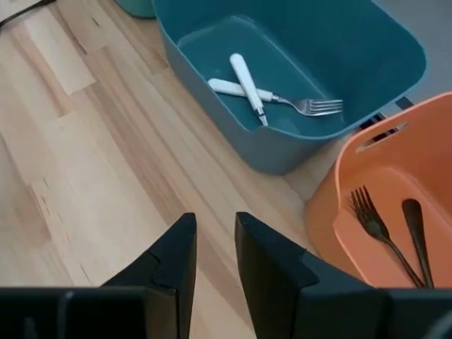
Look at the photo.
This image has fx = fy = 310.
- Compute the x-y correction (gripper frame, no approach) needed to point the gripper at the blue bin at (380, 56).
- Move the gripper 7.6 inches to the right and 2.2 inches up.
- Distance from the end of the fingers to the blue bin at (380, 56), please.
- The blue bin at (380, 56) is 12.7 inches away.
